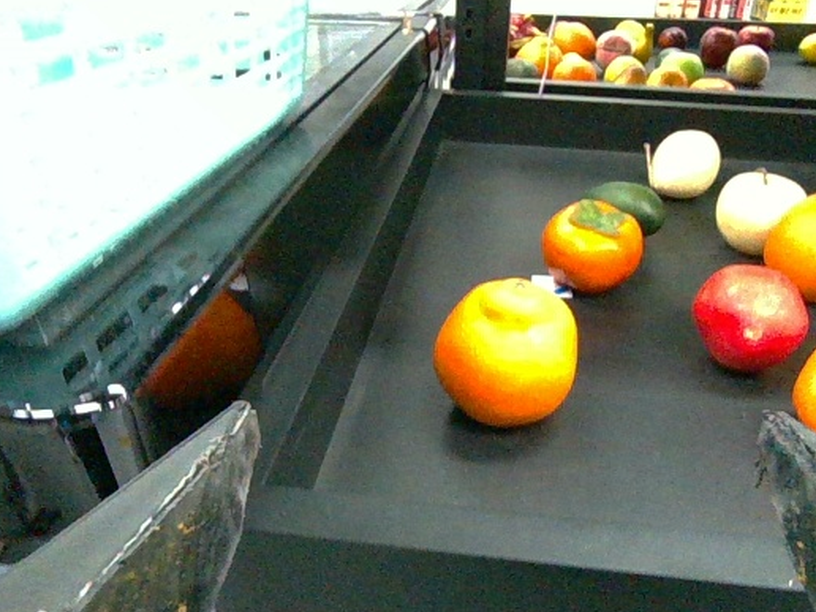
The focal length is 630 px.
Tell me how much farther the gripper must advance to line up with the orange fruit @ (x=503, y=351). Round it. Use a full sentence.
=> The orange fruit @ (x=503, y=351) lies ahead of the gripper tips, along the gripper axis, by 24 centimeters.
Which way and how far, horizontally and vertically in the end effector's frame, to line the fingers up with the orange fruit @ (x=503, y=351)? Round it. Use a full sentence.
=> To center the orange fruit @ (x=503, y=351) on the tool axis, the gripper moves 2 centimeters to the right and 15 centimeters down.
